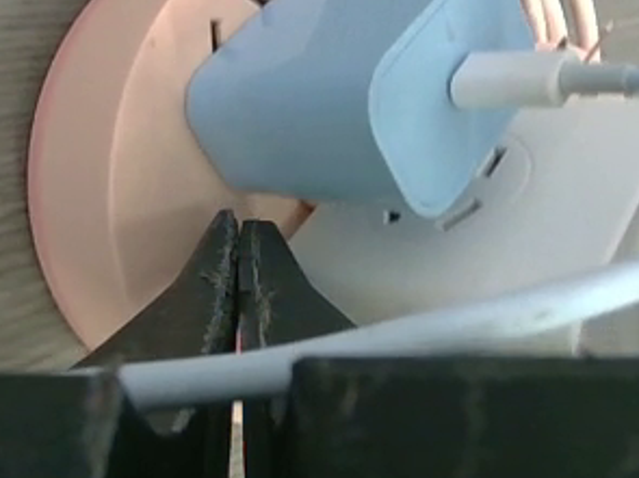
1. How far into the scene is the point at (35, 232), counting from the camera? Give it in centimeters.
15.4 cm
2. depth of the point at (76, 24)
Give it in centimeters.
15.3 cm
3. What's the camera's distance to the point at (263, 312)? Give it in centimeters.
10.2 cm
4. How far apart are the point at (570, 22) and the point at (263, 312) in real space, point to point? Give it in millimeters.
236 mm
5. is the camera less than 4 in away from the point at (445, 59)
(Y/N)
N
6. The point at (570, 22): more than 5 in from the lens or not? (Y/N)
Y
